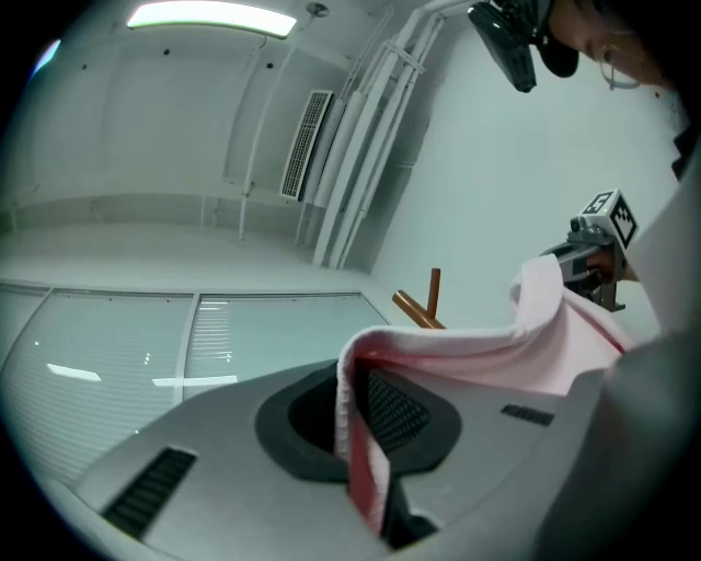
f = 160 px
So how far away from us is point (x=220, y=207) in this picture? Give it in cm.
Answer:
126.1
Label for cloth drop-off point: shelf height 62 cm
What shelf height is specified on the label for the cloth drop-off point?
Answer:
The specified shelf height is 62 cm.
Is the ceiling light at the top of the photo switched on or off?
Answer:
Switched on
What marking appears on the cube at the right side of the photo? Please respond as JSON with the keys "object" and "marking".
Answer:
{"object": "cube", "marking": "black and white square fiducial-style patterns"}
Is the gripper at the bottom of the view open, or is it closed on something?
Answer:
Closed on pink fabric
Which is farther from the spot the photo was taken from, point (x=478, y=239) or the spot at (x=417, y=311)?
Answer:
point (x=478, y=239)
